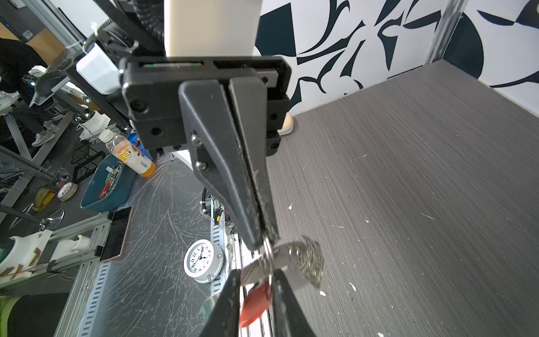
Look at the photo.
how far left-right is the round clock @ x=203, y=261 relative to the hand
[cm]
12 cm left
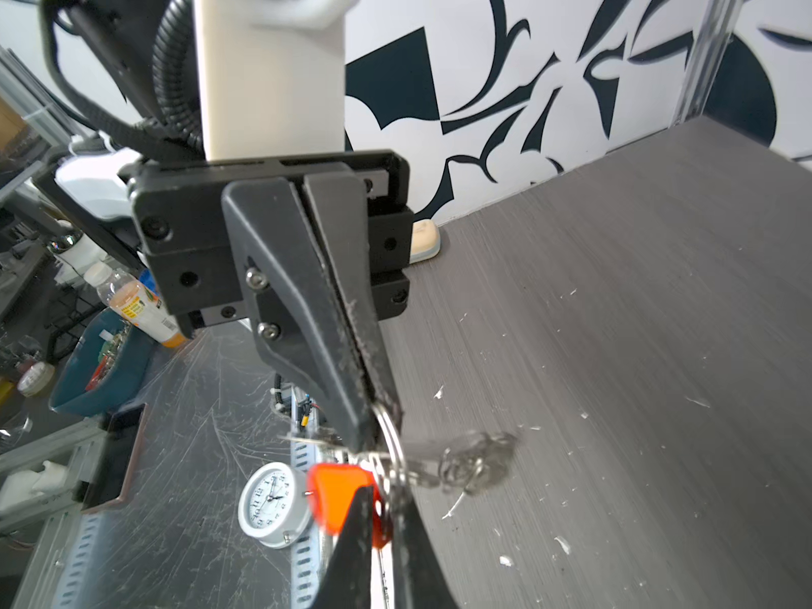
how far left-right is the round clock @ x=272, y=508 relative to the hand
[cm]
13 cm left
